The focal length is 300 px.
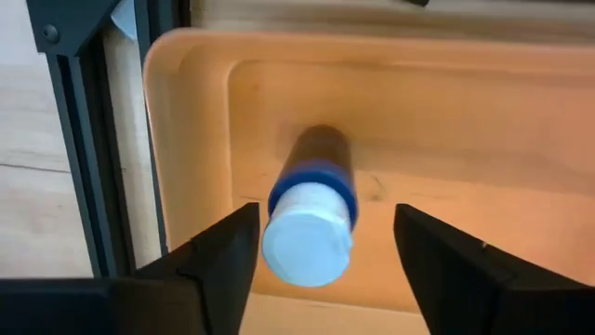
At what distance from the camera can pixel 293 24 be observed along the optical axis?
15.8 cm

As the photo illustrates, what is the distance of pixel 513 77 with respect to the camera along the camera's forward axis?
0.501ft

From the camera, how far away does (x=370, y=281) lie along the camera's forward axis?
0.687 ft

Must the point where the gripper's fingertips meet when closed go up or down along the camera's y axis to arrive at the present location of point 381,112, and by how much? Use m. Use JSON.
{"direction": "up", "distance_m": 0.051}

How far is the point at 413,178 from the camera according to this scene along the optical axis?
17.9 cm

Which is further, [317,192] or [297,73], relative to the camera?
[297,73]

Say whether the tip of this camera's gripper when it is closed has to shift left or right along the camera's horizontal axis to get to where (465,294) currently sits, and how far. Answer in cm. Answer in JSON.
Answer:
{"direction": "right", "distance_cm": 2.7}

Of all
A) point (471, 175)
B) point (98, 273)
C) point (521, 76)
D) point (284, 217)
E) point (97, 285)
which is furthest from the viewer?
point (98, 273)

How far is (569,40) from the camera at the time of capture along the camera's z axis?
14.5 centimetres

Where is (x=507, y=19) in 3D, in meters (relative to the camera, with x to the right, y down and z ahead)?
(0.101, -0.073, 0.145)

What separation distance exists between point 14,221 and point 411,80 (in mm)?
302

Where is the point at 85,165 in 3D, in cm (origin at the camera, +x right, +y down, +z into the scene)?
(-13.5, -0.3, 18.7)

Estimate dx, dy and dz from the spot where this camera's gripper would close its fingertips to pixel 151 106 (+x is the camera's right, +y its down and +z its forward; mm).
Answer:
(-68, -44, 6)

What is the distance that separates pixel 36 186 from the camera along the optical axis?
0.709 feet

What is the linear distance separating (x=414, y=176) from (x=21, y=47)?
0.248 metres

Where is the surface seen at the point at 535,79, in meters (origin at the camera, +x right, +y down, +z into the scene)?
(0.120, -0.046, 0.152)

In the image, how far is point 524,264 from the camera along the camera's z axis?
6.4cm

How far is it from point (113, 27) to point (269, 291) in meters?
0.197

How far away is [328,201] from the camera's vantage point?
9.2 cm

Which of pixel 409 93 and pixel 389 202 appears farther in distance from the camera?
pixel 389 202

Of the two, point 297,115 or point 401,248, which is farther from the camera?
point 297,115

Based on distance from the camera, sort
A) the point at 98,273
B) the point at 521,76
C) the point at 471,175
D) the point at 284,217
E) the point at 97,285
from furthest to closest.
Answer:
the point at 98,273 > the point at 471,175 > the point at 521,76 > the point at 284,217 > the point at 97,285

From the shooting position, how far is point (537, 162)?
6.56 inches

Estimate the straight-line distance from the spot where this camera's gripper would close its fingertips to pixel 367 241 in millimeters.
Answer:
99

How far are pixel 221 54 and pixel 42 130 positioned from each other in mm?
140

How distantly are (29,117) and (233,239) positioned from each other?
207mm

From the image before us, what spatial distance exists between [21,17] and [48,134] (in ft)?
0.230
